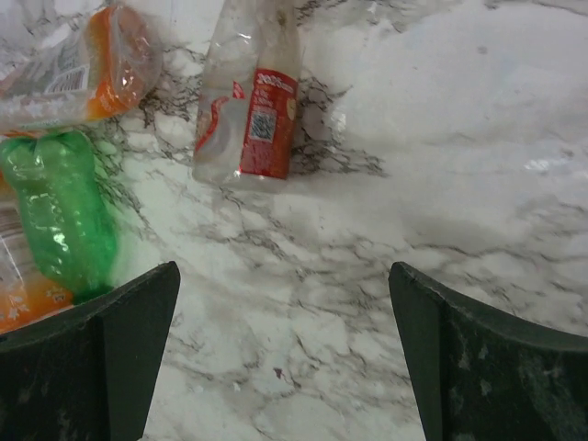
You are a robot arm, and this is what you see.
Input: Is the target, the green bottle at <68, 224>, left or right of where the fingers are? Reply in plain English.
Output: Measured against the claw, the green bottle at <68, 224> lies left.
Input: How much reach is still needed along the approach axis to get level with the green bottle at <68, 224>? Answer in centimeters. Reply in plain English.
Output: Along where the gripper points, the separation between its tips and the green bottle at <68, 224> is 9.9 cm.
